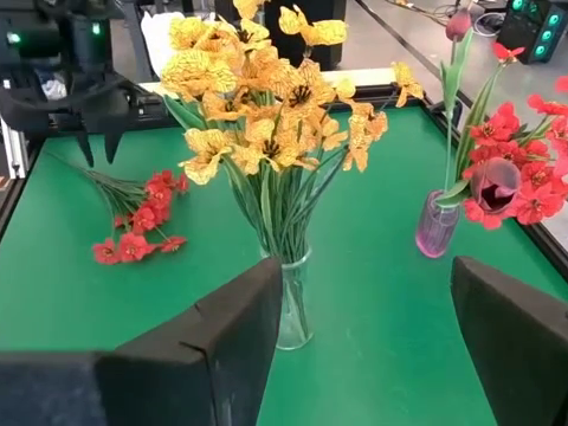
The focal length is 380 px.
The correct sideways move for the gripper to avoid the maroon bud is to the left.
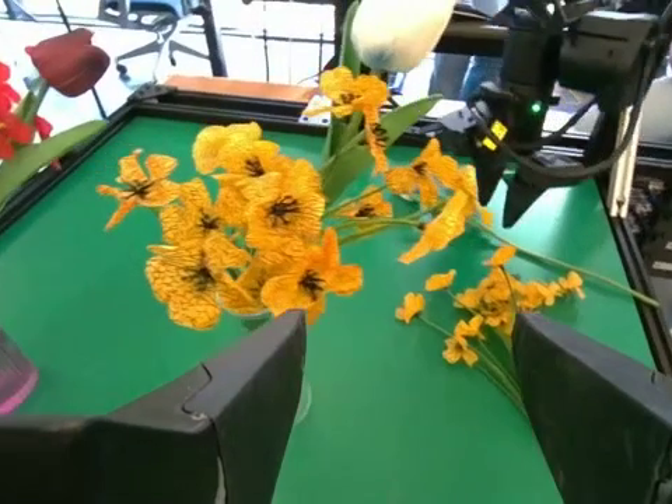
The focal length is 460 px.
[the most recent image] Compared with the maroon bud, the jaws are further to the right in the image.
